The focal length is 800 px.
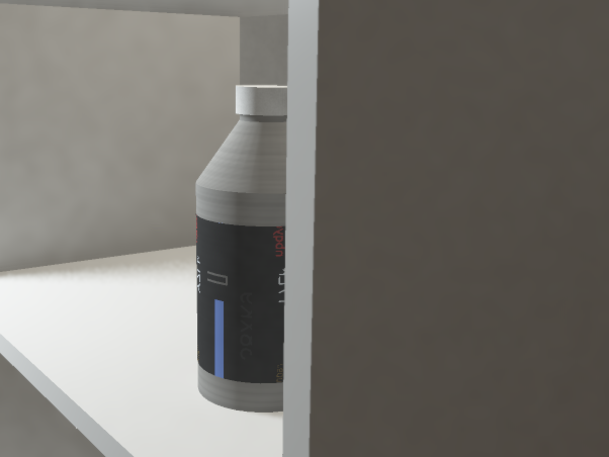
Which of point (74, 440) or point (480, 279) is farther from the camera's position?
point (74, 440)

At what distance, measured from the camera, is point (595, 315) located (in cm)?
31.2

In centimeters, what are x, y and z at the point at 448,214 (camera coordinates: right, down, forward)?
(4.5, -0.4, 25.1)

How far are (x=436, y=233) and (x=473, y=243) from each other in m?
0.019

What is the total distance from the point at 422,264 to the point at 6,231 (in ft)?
1.519

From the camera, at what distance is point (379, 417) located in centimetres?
24.9

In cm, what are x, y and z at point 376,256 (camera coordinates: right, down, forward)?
(2.1, 0.8, 23.6)

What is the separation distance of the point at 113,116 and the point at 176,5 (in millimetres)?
126

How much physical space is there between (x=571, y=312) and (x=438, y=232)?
0.084m

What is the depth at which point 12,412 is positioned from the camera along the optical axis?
2.145ft

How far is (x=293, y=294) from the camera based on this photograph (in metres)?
0.231

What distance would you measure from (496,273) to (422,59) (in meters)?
0.081

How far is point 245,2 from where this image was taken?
53.1 centimetres

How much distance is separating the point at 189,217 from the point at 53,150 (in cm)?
13.8

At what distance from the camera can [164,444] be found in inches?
13.88

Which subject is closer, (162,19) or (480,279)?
(480,279)

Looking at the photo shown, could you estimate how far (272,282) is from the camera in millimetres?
373

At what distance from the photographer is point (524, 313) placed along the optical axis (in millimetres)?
284

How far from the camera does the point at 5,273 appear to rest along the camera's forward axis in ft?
2.048

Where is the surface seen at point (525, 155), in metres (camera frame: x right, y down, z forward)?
(0.074, -0.025, 0.269)
